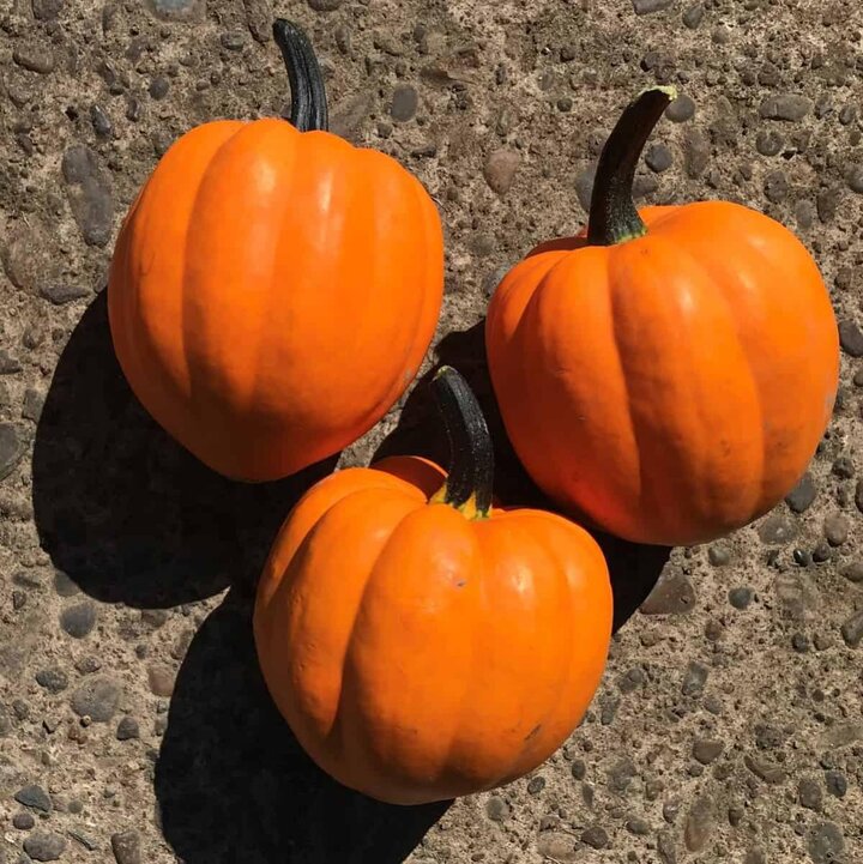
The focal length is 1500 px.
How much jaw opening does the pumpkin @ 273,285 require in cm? 10.3 centimeters
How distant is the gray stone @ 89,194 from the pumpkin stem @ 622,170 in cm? 20.1 centimeters
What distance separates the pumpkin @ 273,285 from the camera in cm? 46.6 centimeters
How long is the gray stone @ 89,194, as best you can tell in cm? 3.9 centimeters
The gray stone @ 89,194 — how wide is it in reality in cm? 1.6 centimeters
